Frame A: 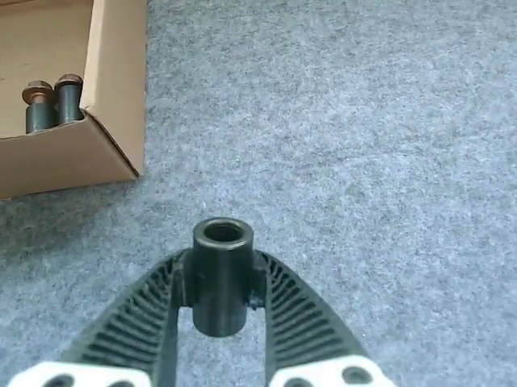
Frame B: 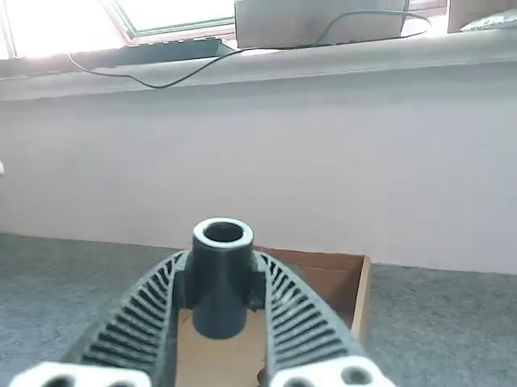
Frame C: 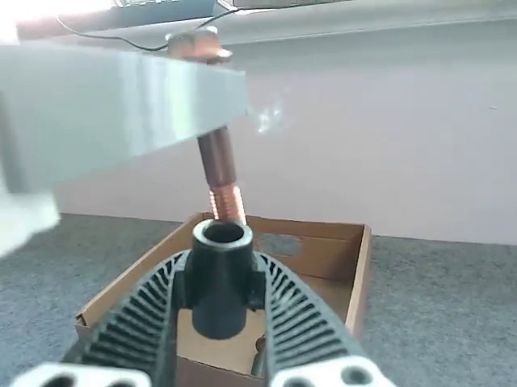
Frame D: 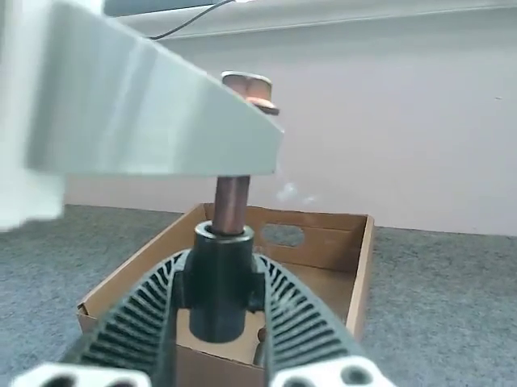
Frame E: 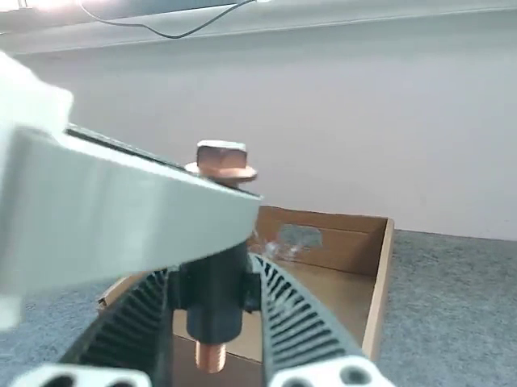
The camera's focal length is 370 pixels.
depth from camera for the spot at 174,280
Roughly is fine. 11 cm
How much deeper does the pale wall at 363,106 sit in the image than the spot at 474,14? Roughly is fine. 8 cm
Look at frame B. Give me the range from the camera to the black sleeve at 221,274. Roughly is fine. 11 cm
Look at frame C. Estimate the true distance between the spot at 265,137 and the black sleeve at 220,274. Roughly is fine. 36 cm
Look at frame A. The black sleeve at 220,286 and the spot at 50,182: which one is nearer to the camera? The black sleeve at 220,286
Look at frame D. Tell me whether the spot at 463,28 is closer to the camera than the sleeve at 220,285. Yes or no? No
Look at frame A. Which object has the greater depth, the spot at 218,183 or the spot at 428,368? The spot at 218,183
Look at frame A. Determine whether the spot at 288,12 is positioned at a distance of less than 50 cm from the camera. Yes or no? Yes
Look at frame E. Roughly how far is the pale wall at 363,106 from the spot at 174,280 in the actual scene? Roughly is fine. 35 cm
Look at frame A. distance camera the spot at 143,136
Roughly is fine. 23 cm
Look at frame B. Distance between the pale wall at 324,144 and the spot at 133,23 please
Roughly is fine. 44 cm
